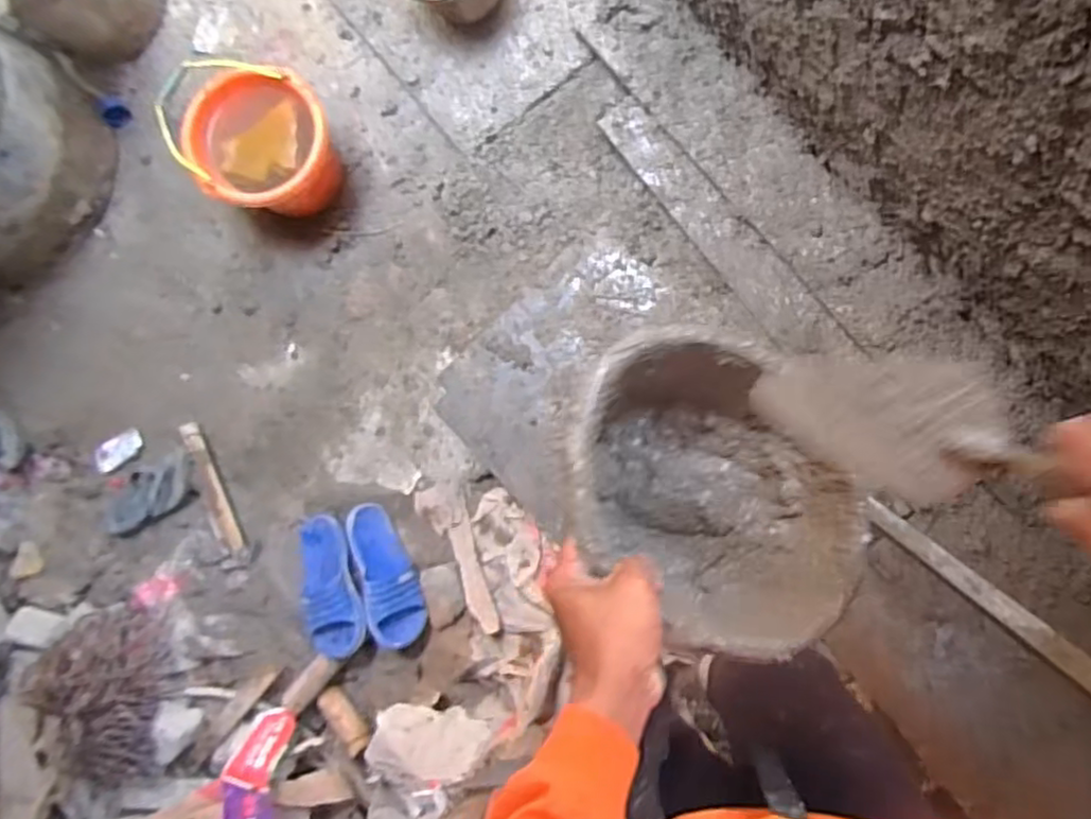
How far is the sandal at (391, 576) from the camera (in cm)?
138.2
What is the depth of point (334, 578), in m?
1.353
